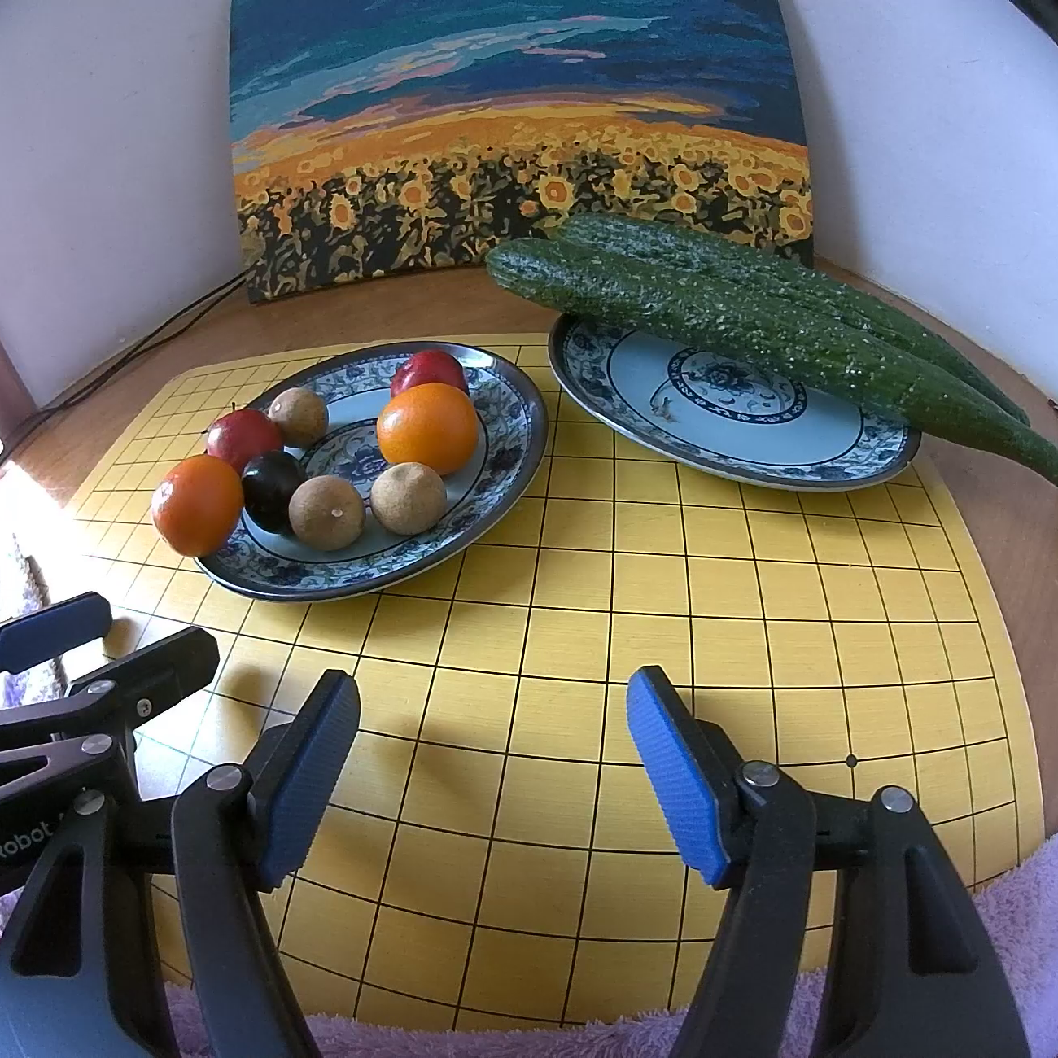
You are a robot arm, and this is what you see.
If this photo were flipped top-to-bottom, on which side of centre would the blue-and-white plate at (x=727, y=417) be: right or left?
right
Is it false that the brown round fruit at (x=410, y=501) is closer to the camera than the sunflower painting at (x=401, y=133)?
no
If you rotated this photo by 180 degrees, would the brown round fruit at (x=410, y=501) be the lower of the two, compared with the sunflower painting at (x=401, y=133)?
no
